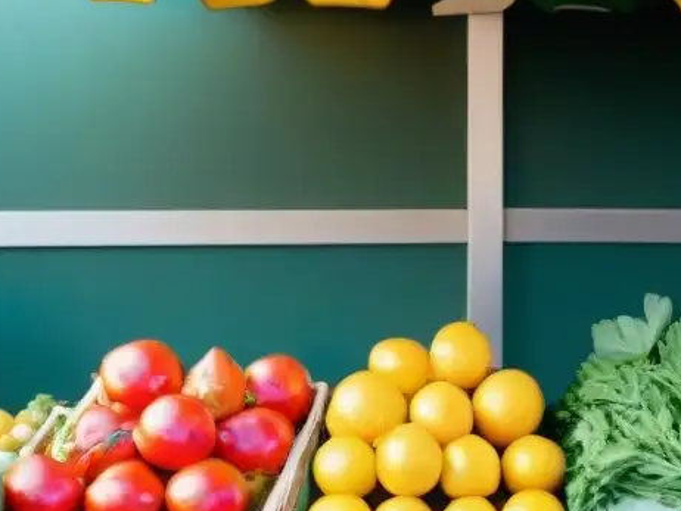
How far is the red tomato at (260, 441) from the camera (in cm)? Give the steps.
Opposite edges: (217, 440), (294, 440)
Real size ≈ 19.0 cm
Size in the image = 294 - 217 = 77 px
Focal length ≈ 1140 px
Depth = focal length × real size / size in the image = 1140 × 19.0 / 77 = 281.3 cm
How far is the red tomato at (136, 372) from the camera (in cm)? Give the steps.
Opposite edges: (103, 394), (176, 354)
Real size ≈ 21.1 cm
Size in the image = √((176 - 103)² + (394 - 354)²) = 83 px
Depth = focal length × real size / size in the image = 1140 × 21.1 / 83 = 289.8 cm
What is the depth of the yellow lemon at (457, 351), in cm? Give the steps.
Opposite edges: (464, 320), (464, 390)
Real size ≈ 18.5 cm
Size in the image = 390 - 320 = 70 px
Depth = focal length × real size / size in the image = 1140 × 18.5 / 70 = 301.3 cm
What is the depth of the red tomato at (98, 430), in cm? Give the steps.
Opposite edges: (75, 449), (123, 417)
Real size ≈ 14.3 cm
Size in the image = √((123 - 75)² + (449 - 417)²) = 58 px
Depth = focal length × real size / size in the image = 1140 × 14.3 / 58 = 281.1 cm
